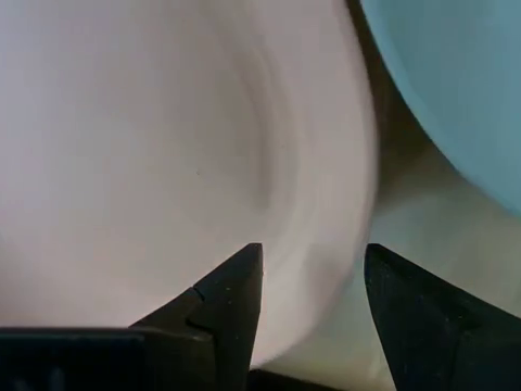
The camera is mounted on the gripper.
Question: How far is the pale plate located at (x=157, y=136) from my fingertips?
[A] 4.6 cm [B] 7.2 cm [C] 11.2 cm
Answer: B

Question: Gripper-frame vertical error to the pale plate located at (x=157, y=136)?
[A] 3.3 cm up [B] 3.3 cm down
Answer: A

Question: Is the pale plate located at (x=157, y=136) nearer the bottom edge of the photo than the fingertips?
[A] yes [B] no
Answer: B

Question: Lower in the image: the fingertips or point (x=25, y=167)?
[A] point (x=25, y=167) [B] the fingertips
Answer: B

